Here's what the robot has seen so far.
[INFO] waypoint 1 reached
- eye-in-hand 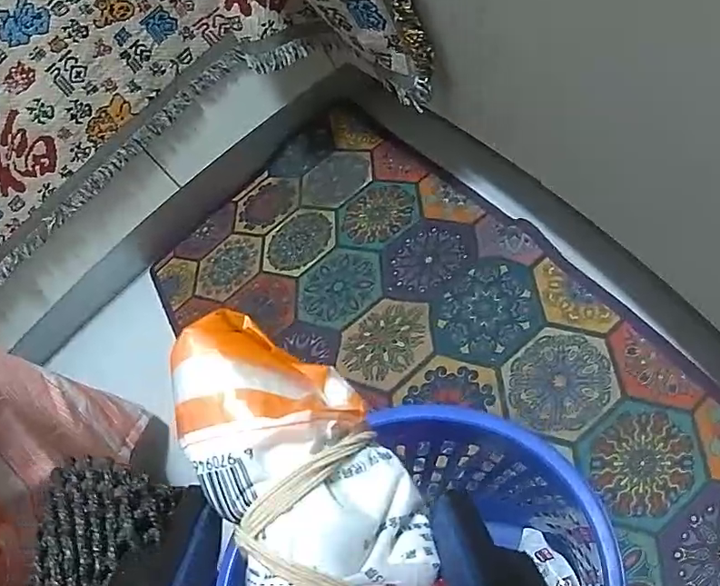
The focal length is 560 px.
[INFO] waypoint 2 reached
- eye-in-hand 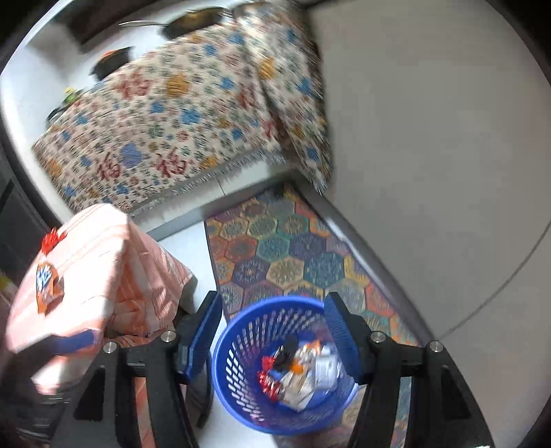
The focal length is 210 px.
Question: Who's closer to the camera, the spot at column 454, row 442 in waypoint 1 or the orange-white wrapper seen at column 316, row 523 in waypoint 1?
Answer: The orange-white wrapper seen at column 316, row 523 in waypoint 1.

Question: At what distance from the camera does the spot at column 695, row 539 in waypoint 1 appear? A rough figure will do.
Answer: About 16 inches.

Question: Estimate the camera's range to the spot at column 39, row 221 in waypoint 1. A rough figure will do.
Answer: About 28 inches.

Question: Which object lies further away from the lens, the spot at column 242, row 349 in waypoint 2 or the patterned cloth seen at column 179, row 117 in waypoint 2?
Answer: The patterned cloth seen at column 179, row 117 in waypoint 2.

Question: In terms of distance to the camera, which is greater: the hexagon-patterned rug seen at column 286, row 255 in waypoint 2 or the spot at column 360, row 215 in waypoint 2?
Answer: The hexagon-patterned rug seen at column 286, row 255 in waypoint 2.

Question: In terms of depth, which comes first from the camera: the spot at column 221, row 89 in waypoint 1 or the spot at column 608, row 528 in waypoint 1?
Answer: The spot at column 608, row 528 in waypoint 1.

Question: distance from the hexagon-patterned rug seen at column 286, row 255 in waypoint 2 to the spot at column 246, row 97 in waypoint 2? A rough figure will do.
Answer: About 22 inches.

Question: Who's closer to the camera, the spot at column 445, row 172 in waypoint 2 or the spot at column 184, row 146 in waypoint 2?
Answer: The spot at column 445, row 172 in waypoint 2.

